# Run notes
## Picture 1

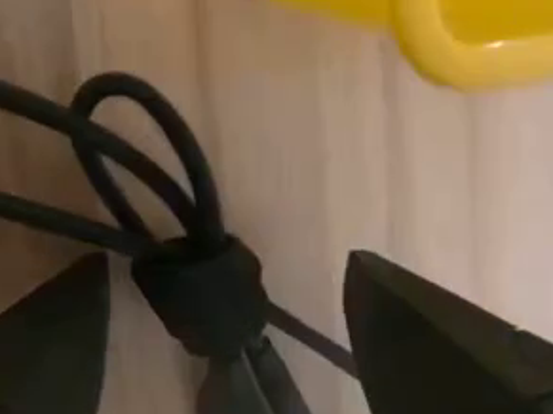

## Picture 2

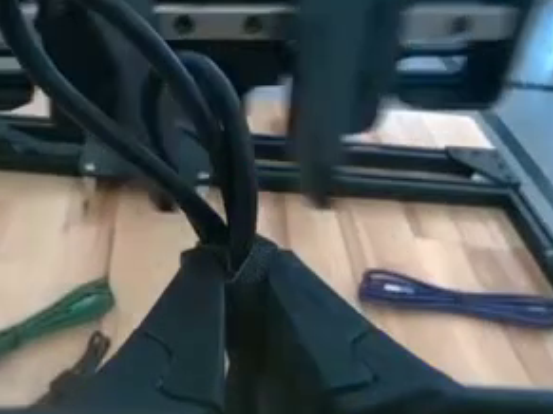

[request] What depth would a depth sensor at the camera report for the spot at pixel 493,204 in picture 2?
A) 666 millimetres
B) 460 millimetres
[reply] A
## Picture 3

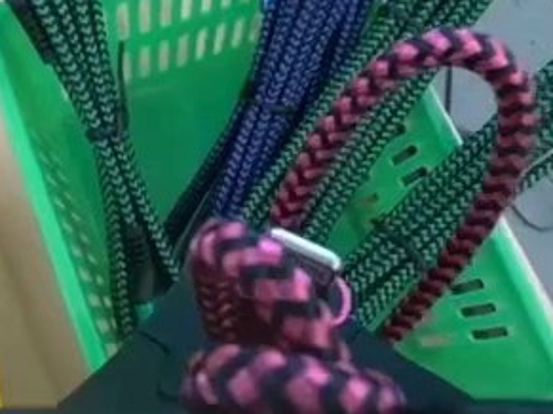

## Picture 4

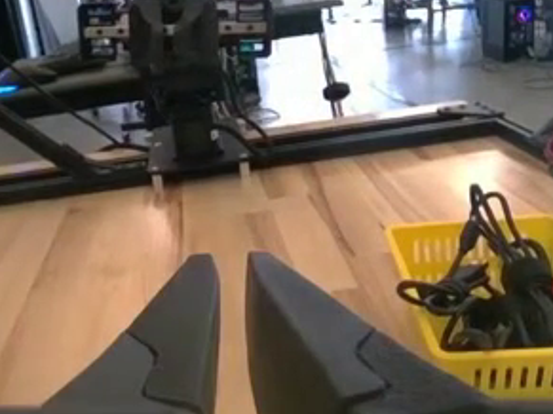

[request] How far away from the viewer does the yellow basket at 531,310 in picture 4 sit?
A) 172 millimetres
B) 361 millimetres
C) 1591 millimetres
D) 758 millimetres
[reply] B
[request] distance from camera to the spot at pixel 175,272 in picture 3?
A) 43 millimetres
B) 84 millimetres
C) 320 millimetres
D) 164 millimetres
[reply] D
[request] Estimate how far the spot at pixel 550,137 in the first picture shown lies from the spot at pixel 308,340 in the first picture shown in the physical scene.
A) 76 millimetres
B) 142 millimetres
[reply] A
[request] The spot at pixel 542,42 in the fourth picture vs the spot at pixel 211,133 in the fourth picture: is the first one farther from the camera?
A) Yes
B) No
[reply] A
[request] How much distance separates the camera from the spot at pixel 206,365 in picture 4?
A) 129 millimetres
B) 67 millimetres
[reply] B
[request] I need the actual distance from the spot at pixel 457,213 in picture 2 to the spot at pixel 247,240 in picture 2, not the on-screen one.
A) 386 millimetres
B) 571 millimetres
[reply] B
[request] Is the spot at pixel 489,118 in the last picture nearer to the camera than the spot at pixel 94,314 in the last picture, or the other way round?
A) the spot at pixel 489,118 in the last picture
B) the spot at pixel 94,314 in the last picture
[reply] B
